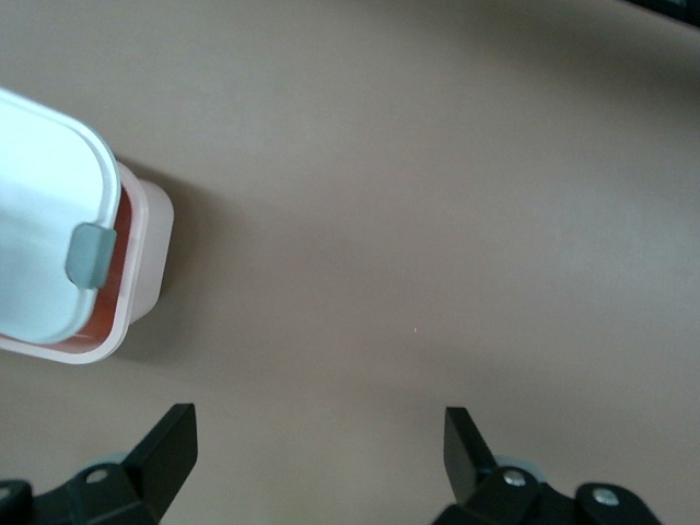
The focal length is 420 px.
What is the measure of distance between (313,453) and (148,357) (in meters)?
0.285

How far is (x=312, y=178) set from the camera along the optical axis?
1.940ft

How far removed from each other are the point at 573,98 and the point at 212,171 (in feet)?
1.664

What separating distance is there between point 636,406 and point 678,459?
0.350 feet

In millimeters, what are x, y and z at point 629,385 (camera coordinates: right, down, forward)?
(406, 178, 615)

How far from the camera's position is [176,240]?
1.981 ft

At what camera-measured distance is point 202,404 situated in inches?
24.81

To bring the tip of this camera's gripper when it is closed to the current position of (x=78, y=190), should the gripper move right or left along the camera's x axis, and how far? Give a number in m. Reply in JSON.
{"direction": "left", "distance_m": 0.247}

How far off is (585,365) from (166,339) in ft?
2.016

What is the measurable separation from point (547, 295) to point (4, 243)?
2.124 feet

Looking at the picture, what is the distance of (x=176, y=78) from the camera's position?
22.81 inches

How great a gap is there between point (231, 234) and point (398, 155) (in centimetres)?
26.0

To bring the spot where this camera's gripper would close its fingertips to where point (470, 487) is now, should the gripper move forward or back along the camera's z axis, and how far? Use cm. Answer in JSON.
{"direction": "back", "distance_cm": 4.5}

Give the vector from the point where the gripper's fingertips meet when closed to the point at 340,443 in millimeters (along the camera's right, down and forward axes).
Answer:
(-7, 209, 469)

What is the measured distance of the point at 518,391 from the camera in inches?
24.36

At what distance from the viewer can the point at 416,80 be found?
574mm

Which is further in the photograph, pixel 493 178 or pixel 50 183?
pixel 493 178

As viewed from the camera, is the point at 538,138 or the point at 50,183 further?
the point at 538,138

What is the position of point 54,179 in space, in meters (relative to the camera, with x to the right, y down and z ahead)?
(-0.280, -0.079, 0.392)

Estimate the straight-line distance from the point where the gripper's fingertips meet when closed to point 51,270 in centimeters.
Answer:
37.3

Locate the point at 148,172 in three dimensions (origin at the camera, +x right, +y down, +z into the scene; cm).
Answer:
(-28.8, -13.0, 59.4)

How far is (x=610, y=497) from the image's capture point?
3.73 inches

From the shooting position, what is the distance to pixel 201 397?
2.065 ft

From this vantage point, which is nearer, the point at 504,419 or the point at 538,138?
the point at 538,138

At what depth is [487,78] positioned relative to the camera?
0.572m
